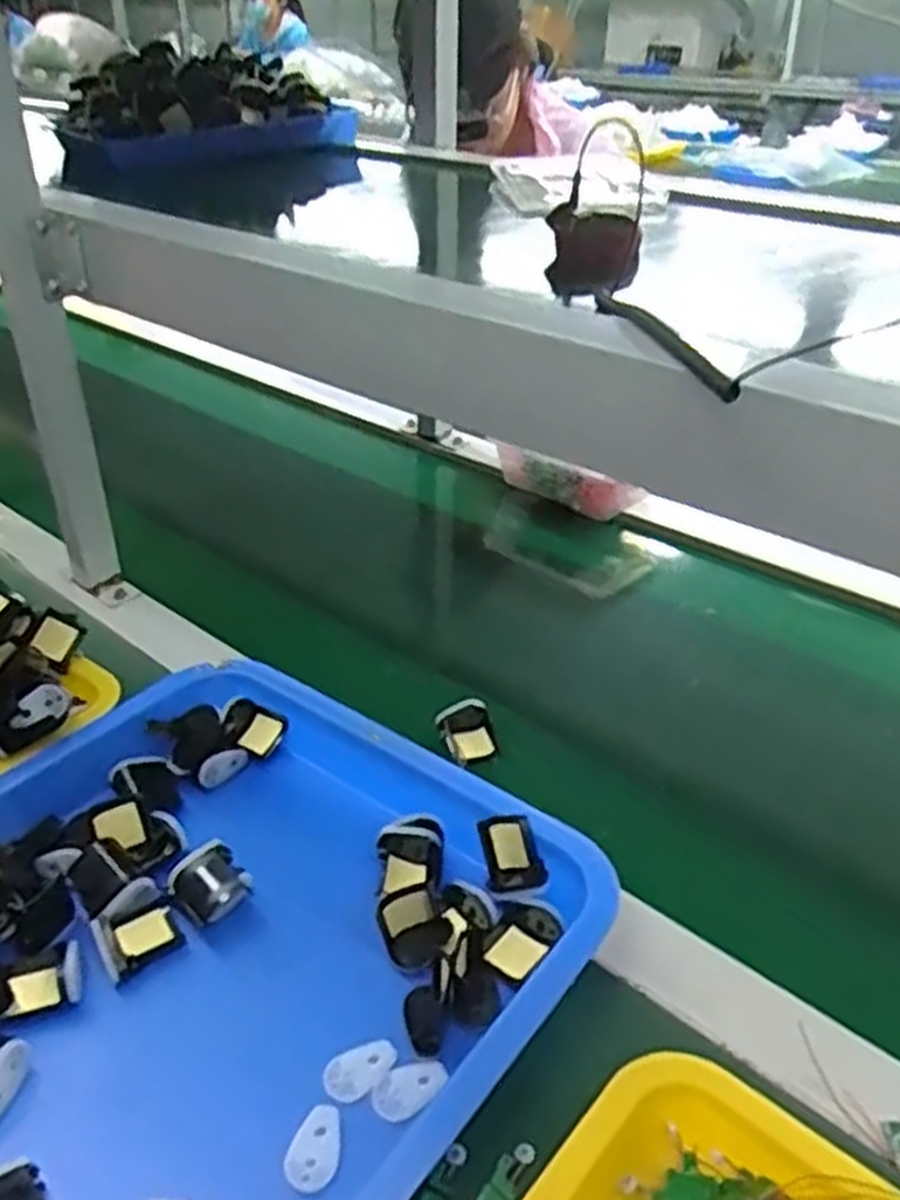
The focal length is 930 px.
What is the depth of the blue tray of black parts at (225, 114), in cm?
91.5
